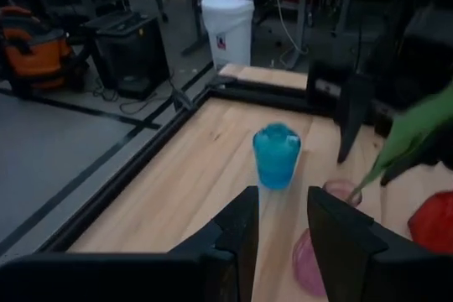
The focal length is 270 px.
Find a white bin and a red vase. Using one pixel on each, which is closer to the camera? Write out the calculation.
White bin: at (227, 13), depth ≈ 218.0 cm
Red vase: at (443, 223), depth ≈ 31.8 cm
Depths: 31.8 < 218.0
Closer: red vase
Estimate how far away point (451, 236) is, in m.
0.320
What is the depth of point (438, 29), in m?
0.208
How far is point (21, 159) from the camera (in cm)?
170.0
